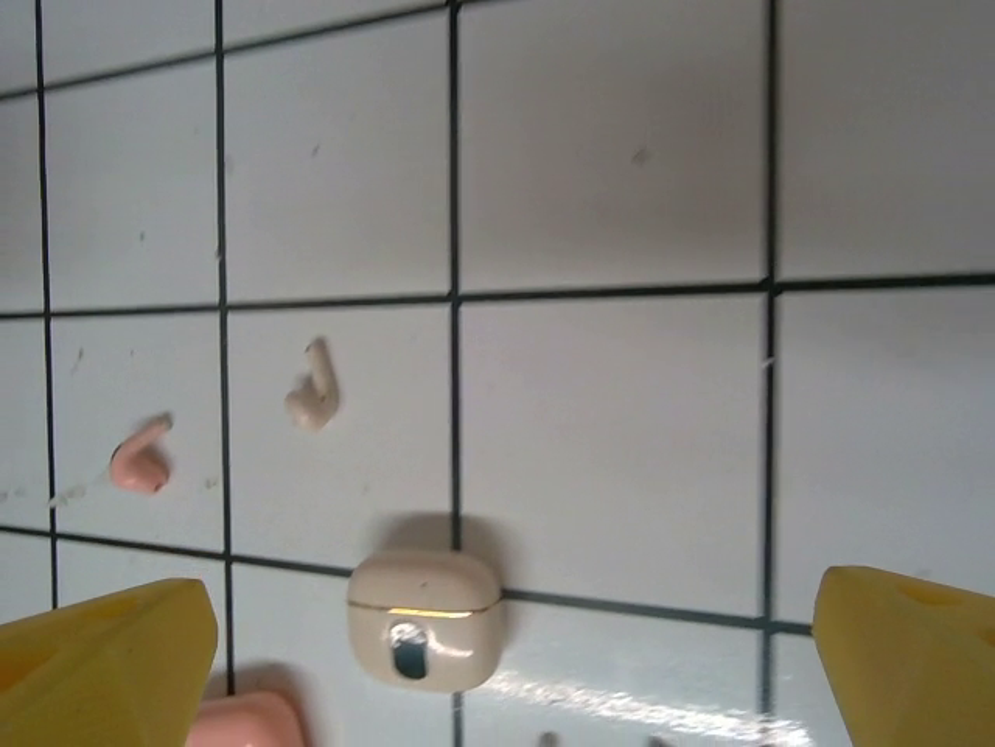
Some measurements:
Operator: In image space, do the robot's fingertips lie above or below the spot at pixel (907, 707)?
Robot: The robot's fingertips appear above the spot at pixel (907, 707) in the 2D image.
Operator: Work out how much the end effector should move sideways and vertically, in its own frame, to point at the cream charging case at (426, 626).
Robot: Go 2.5 cm to the left and 8.5 cm down.
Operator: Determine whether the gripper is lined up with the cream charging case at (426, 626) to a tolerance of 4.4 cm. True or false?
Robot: false
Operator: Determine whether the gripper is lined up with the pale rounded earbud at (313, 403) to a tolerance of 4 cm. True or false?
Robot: false
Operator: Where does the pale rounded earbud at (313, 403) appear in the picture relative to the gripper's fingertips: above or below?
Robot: In the picture, the pale rounded earbud at (313, 403) is above the gripper's fingertips.
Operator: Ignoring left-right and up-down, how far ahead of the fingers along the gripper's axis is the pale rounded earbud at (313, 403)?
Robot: Looks like 13.0 cm.
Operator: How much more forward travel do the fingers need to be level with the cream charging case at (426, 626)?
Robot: Close to 7.1 cm.
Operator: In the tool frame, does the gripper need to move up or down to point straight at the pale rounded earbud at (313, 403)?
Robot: In gripper coordinates, pointing straight at the pale rounded earbud at (313, 403) requires the gripper to move down.
